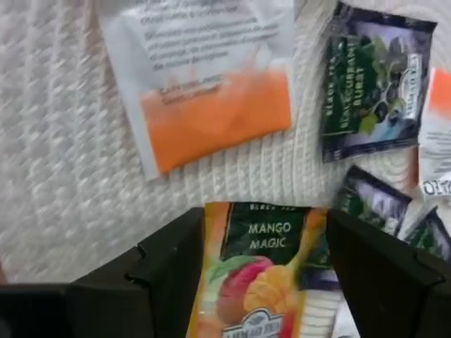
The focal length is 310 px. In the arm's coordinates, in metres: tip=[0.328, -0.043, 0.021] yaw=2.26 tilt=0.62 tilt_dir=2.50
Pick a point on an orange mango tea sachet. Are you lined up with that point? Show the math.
Orange mango tea sachet: pixel (256, 273)
Going straight down, the gripper lands at: (254, 215)
Offset right in the picture ≈ 0.002 m
Offset up in the picture ≈ -0.026 m
Picture right, in the arm's axes = (cos(yaw), sin(yaw)) = (cos(2.26), sin(2.26)) = (-0.636, 0.772)
Picture up, in the arm's axes = (-sin(yaw), cos(yaw)) = (-0.772, -0.636)
Move = offset right · picture right + offset up · picture up = 0.002 · (-0.636, 0.772) + (-0.026) · (-0.772, -0.636) = (0.019, 0.018) m
Target = tip + move = (0.328, -0.043) + (0.019, 0.018) = (0.347, -0.025) m
Length of the move = √(0.019² + 0.018²) = 0.026 m
Lined up (within 0.02 m)? 0.026 ≥ 0.02, so no
